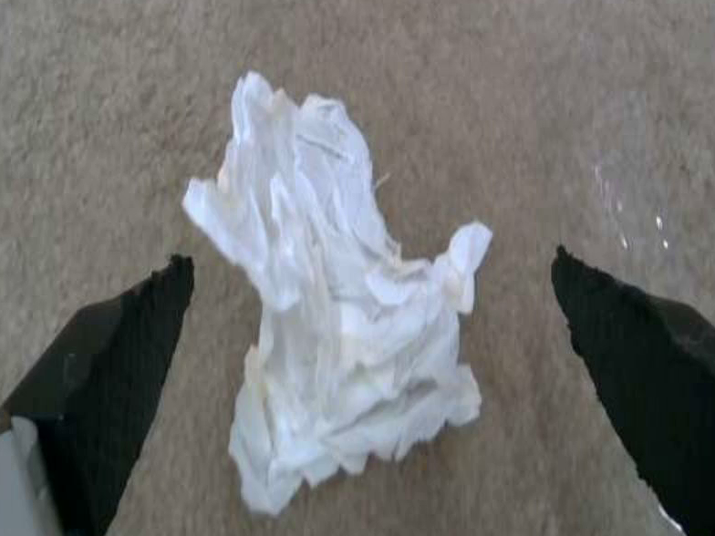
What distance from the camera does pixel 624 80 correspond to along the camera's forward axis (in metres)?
0.205

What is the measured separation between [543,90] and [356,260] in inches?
4.28

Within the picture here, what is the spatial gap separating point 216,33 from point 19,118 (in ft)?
0.280

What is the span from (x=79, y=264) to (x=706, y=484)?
191 mm

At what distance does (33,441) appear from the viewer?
2.57 inches

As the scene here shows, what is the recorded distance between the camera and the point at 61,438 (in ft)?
0.223

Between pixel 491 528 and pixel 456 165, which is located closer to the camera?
pixel 491 528

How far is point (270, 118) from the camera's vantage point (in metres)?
0.155

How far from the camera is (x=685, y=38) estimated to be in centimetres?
21.4

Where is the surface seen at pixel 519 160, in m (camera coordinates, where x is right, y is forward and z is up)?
(0.068, 0.192, 0.034)

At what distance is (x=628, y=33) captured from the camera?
0.212 m

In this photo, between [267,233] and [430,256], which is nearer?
[267,233]

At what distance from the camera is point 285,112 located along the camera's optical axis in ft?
0.535

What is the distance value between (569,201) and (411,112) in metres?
0.071

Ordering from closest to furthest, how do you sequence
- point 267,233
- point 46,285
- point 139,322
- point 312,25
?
point 139,322 → point 267,233 → point 46,285 → point 312,25

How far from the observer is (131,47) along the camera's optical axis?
190 millimetres

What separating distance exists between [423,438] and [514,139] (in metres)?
0.104

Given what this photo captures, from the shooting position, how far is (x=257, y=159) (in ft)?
0.476

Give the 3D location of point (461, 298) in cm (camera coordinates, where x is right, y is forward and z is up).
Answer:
(3.7, 16.2, -0.8)

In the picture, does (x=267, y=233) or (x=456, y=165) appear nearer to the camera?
(x=267, y=233)

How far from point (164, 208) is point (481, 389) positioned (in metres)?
0.133

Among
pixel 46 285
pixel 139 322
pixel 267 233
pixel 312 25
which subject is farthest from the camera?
pixel 312 25

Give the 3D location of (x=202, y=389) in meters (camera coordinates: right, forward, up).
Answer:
(-0.057, 0.160, -0.033)
